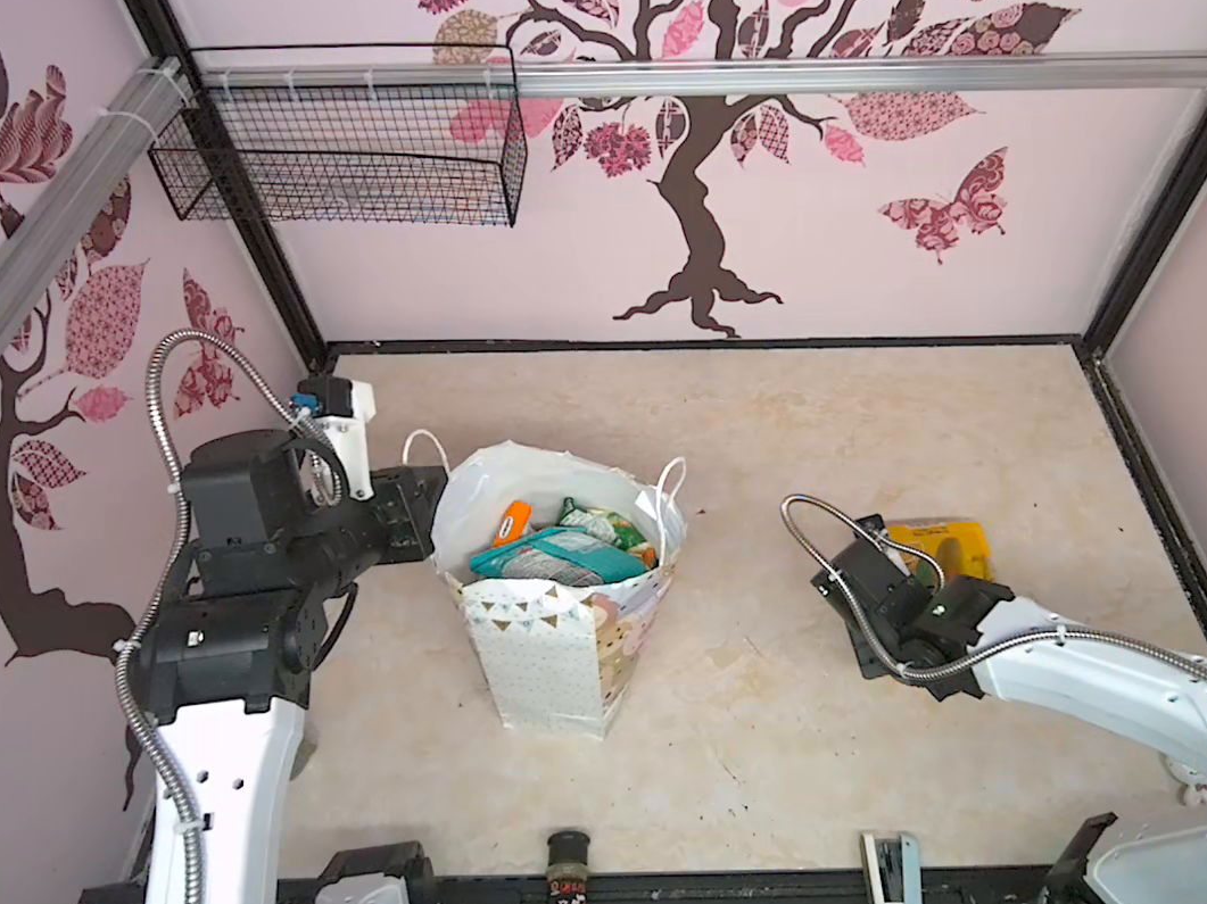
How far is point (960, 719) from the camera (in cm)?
88.3
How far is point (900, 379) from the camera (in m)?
1.197
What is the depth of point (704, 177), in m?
1.082
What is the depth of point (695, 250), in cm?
116.7
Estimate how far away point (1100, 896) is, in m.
0.640
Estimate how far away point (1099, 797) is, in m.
0.834
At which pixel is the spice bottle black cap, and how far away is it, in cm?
(568, 887), 74.9 cm
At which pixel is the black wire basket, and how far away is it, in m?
(277, 154), 1.228 m
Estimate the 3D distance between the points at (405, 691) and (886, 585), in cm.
54.6
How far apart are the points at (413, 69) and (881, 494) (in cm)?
75.7
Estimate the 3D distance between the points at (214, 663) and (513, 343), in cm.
86.7
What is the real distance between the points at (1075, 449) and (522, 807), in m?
0.830
